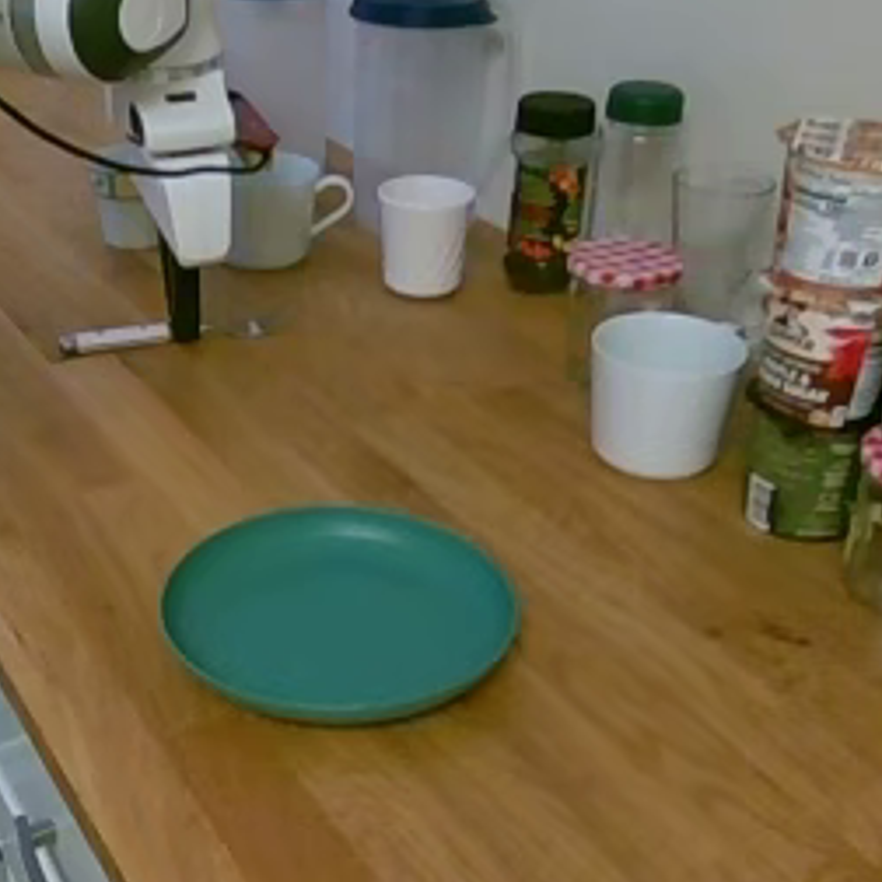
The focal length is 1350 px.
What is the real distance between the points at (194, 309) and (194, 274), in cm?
3.2
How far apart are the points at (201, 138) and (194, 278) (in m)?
0.15
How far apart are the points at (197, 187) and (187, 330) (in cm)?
17.0
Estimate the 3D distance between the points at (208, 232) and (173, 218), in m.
0.03
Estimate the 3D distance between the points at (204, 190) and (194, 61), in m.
0.09
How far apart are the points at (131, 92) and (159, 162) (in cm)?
5.6
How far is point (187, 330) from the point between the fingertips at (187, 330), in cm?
1.1
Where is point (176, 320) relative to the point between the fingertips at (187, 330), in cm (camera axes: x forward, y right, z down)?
-2.1, -0.7, -0.5
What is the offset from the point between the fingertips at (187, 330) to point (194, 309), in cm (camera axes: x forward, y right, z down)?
-2.3, 0.7, -1.3
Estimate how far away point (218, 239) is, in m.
0.94
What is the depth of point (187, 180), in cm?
92.0
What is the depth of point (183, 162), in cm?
92.0
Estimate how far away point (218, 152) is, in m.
0.93
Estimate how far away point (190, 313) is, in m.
1.06
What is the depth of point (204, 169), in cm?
92.2
